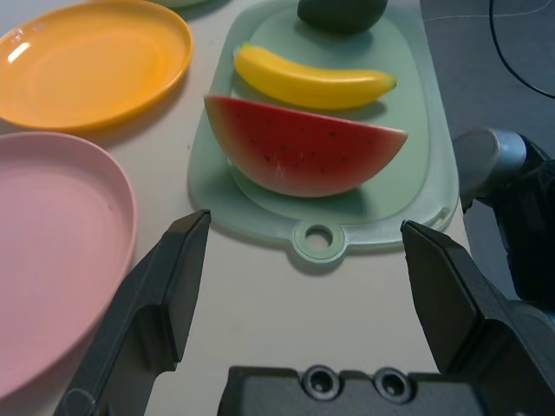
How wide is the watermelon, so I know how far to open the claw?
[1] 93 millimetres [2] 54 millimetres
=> [2]
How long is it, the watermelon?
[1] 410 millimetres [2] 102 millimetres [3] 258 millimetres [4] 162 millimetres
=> [2]
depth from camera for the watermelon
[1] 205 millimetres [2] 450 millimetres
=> [1]
